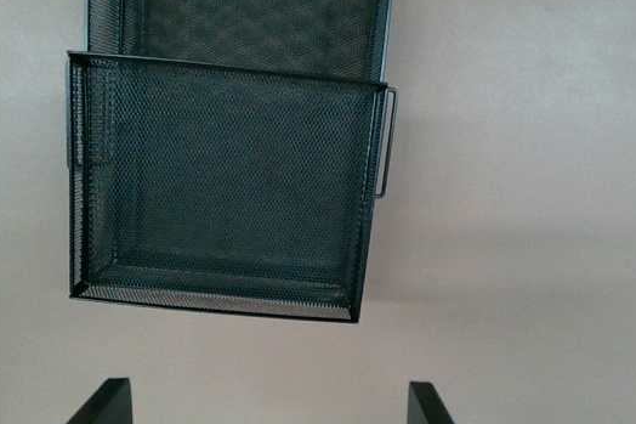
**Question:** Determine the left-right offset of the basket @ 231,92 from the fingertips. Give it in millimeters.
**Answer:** 48 mm to the left

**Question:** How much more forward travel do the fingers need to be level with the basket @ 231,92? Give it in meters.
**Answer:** 0.240 m

